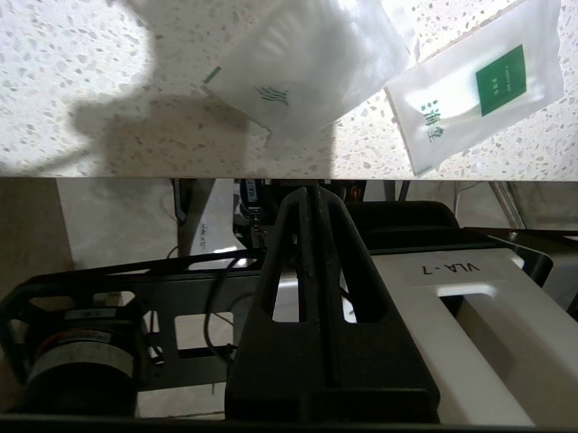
Prompt: Range to the green square (inches)?
Response: 8.6 inches

